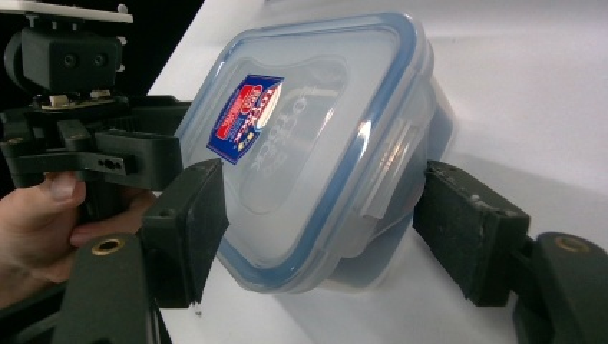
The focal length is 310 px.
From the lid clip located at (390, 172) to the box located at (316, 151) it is 2.2 cm.
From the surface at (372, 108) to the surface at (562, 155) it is 6.2 cm.
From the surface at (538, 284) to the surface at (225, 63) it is 15.3 cm.
